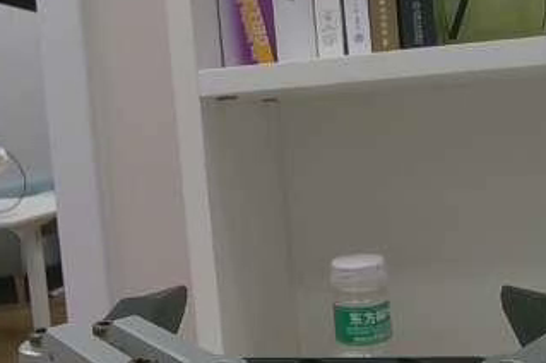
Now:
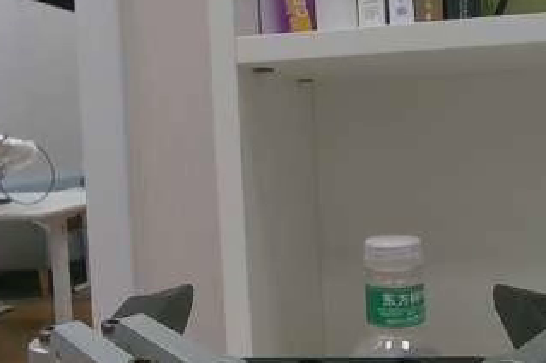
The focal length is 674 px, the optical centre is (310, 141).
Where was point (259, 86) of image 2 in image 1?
[223, 111]
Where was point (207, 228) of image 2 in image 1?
[180, 245]
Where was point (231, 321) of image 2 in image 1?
[205, 345]
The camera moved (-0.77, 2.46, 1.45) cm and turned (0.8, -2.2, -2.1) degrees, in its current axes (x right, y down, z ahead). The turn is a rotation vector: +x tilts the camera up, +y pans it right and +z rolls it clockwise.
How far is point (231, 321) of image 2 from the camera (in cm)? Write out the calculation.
Match in image 1: (205, 345)
Lens distortion: small
Without the rotation = (205, 345) rotated by (-0.8, 2.2, 2.1) degrees = (223, 351)
Parallax in y = 351 - 321 = 30 px
Pixels from centre = 351 - 141 = 210 px
Depth = (focal length × move down - pixels from centre × move ahead) / parallax = (674 × 2.46 - 210 × 1.45) / 30 = (1658.04 - 304.5) / 30 = 1353.54 / 30 = 45.1 cm
